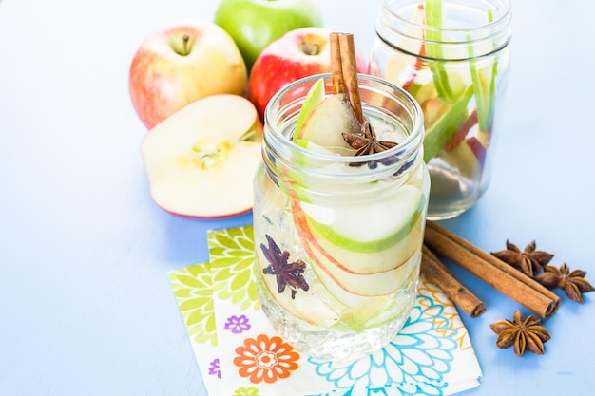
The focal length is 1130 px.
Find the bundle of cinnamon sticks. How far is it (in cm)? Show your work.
Pixel: (482, 272)
Endpoints: (424, 248), (556, 310)
Size in the image = sqrt((556 - 424)^2 + (310 - 248)^2) = 146 px
Actual size ≈ 7.2 cm
Distance = focal length * actual size / size in the image = 1130 * 7.2 / 146 = 55.7 cm
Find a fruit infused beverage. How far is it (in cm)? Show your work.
Pixel: (339, 214)
Endpoints: (334, 359), (356, 77)
Size in the image = sqrt((356 - 334)^2 + (359 - 77)^2) = 283 px
Actual size ≈ 12.3 cm
Distance = focal length * actual size / size in the image = 1130 * 12.3 / 283 = 49.1 cm
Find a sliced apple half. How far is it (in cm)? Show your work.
Pixel: (204, 158)
Endpoints: (167, 210), (246, 99)
Size in the image = sqrt((246 - 167)^2 + (210 - 99)^2) = 136 px
Actual size ≈ 7.6 cm
Distance = focal length * actual size / size in the image = 1130 * 7.6 / 136 = 63.1 cm
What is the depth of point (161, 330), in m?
0.55
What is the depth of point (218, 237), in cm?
60.0
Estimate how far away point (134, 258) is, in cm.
58.7
